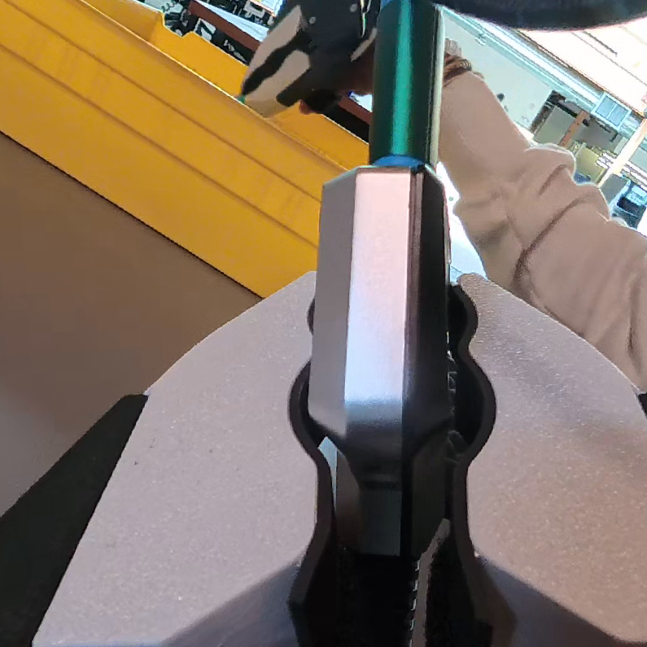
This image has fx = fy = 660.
- For this image, determine the depth of the point at (489, 450). [m]
- 0.082 m
- Estimate depth: the point at (416, 430). [m]
- 0.085 m
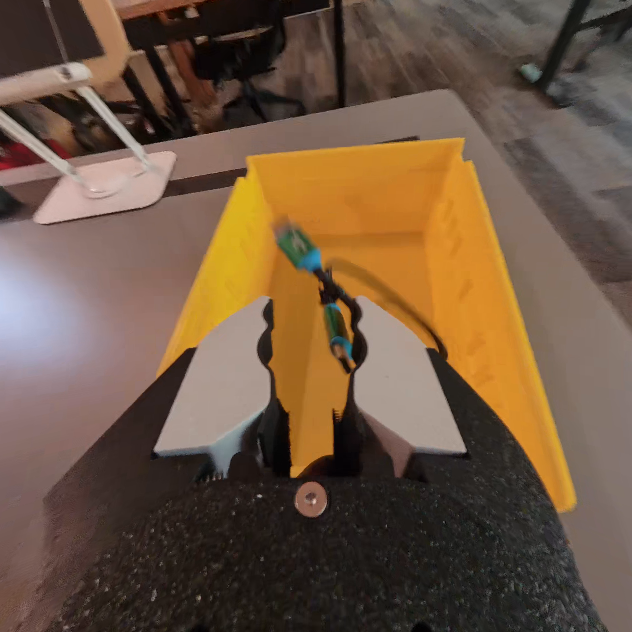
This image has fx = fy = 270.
- For this image, determine the depth of the point at (241, 131). [m]
- 0.525 m
- Estimate depth: the point at (12, 360). [m]
- 0.313 m
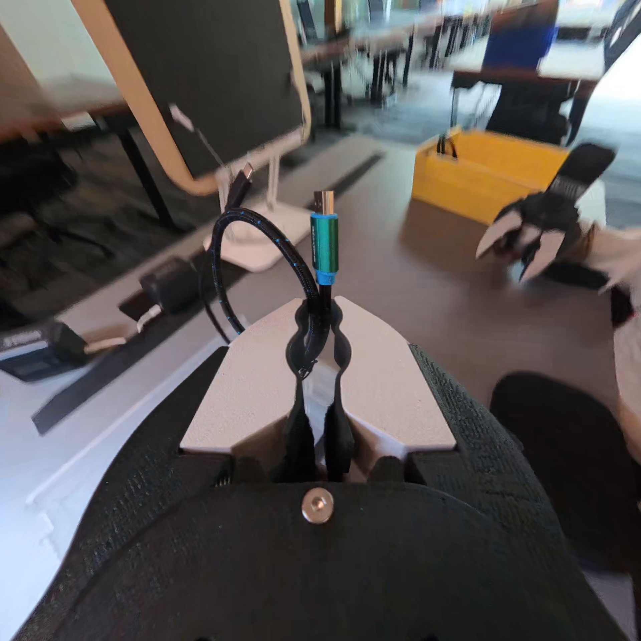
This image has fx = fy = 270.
- For this image, determine the depth of the point at (118, 100). [m]
- 1.212 m
- Estimate depth: the point at (550, 314). [m]
- 0.426 m
